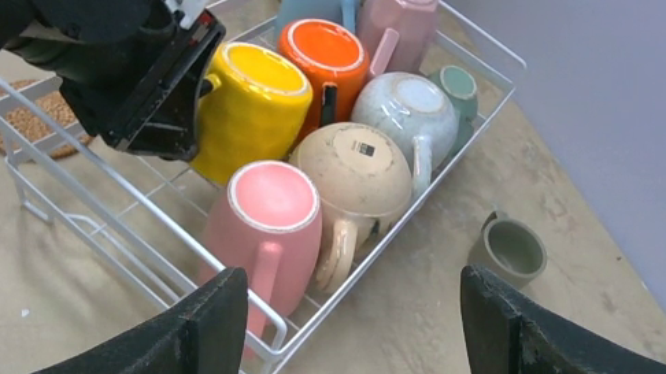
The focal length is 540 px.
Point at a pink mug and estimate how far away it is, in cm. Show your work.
Location: (261, 230)
Edge pixels: (220, 195), (316, 259)
Apparent size = sqrt((316 - 220)^2 + (259 - 195)^2) = 115 px
Real size: about 7.1 cm
Distance from the camera = focal length * real size / apparent size = 540 * 7.1 / 115 = 33.3 cm
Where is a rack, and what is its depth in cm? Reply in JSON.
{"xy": [126, 230], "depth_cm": 37.2}
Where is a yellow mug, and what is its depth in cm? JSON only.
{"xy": [252, 115], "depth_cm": 38.4}
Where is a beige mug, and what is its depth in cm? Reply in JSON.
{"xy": [355, 166], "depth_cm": 39.0}
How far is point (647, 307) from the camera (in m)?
0.594
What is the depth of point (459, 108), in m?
0.536
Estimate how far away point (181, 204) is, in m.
0.487
